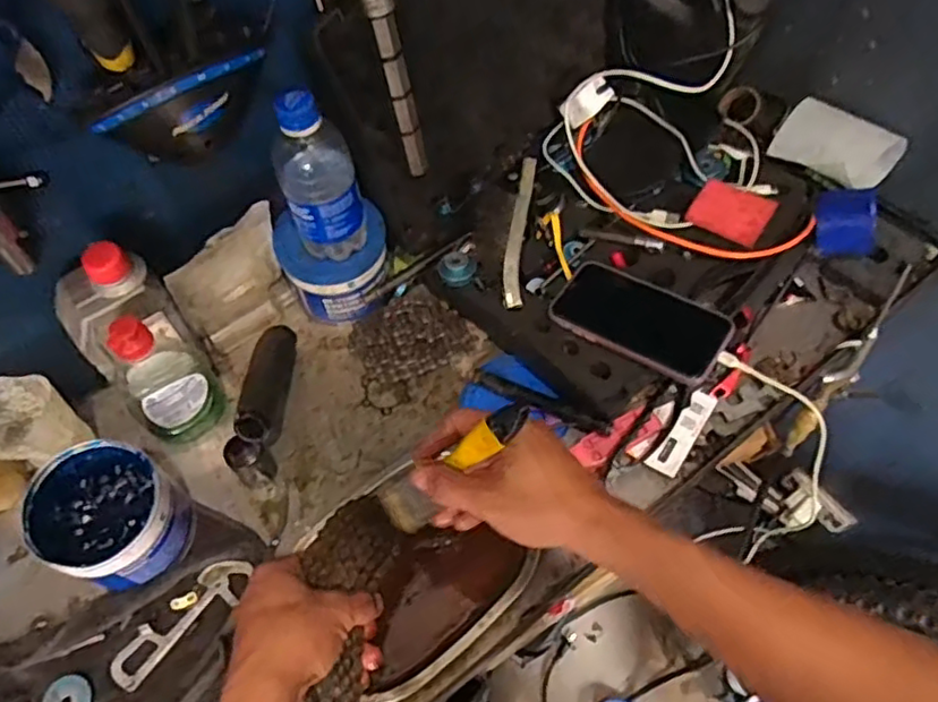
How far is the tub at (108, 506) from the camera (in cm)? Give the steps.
Edge pixels: (21, 514), (193, 514)
Physical span parallel to the image plane ~ 14.1 cm
Span in the image = 193 - 21 = 172 px
Focal length ~ 700 px
Distance from the camera = focal length * physical span / span in the image = 700 * 14.1 / 172 = 57.4 cm
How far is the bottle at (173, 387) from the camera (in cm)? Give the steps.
Edge pixels: (120, 317), (203, 434)
Physical span parallel to the image plane ~ 12.3 cm
Span in the image = sqrt((203 - 120)**2 + (434 - 317)**2) = 143 px
Distance from the camera = focal length * physical span / span in the image = 700 * 12.3 / 143 = 60.2 cm
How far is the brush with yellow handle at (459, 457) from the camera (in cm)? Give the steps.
Edge pixels: (384, 511), (530, 411)
Physical span parallel to the image plane ~ 12.5 cm
Span in the image = sqrt((530 - 384)**2 + (511 - 411)**2) = 177 px
Distance from the camera = focal length * physical span / span in the image = 700 * 12.5 / 177 = 49.4 cm
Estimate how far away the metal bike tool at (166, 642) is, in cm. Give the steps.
Edge pixels: (111, 679), (249, 562)
Physical span parallel to the image plane ~ 14.8 cm
Span in the image = sqrt((249 - 111)**2 + (679 - 562)**2) = 181 px
Distance from the camera = focal length * physical span / span in the image = 700 * 14.8 / 181 = 57.2 cm
